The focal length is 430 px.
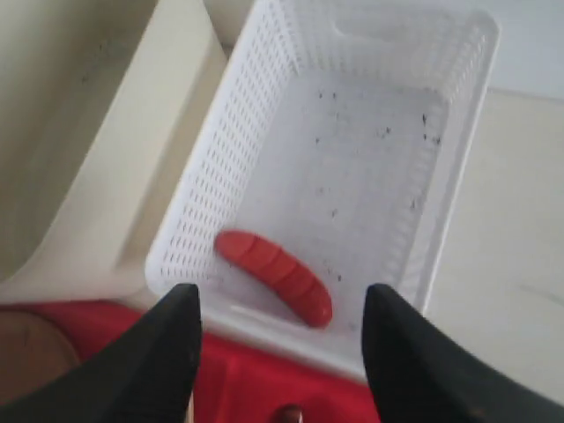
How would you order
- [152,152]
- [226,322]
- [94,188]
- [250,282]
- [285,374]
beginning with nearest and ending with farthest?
[94,188] → [226,322] → [152,152] → [285,374] → [250,282]

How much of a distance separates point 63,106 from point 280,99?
0.635 feet

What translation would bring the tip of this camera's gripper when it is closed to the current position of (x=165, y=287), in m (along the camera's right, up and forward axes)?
(-0.064, -0.017, 0.118)

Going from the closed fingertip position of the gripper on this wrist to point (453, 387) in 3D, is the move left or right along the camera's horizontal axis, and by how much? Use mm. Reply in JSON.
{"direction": "right", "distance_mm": 27}

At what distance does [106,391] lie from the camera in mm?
68

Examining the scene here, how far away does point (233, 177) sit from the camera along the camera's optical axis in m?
0.30

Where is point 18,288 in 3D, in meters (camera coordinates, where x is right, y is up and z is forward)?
(-0.118, -0.042, 0.198)

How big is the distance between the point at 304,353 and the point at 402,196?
5.48 inches

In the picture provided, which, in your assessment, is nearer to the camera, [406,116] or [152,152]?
[152,152]

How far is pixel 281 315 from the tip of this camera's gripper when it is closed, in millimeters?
181

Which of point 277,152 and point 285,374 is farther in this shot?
point 277,152

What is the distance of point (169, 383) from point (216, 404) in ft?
0.72

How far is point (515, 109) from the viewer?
0.31m

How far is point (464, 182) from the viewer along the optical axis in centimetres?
30.3

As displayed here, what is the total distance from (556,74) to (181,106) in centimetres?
25.3

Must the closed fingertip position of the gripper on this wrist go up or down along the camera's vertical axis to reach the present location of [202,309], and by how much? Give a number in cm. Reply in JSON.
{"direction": "down", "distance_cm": 2.8}

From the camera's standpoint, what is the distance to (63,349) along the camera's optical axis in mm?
313

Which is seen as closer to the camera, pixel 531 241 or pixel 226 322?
pixel 226 322

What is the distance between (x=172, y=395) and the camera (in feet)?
0.31

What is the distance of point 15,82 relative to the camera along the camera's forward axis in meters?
0.34

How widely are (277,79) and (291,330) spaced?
0.594ft

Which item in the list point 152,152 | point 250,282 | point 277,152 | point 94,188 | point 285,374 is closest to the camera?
point 94,188

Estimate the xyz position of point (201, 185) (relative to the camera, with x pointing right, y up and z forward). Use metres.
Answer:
(-0.047, 0.005, 0.260)

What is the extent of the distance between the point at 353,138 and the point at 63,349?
10.17 inches

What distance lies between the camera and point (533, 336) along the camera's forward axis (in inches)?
10.63

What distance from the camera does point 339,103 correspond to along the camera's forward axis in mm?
333

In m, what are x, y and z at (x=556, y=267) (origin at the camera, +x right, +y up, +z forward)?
(0.175, -0.046, 0.278)
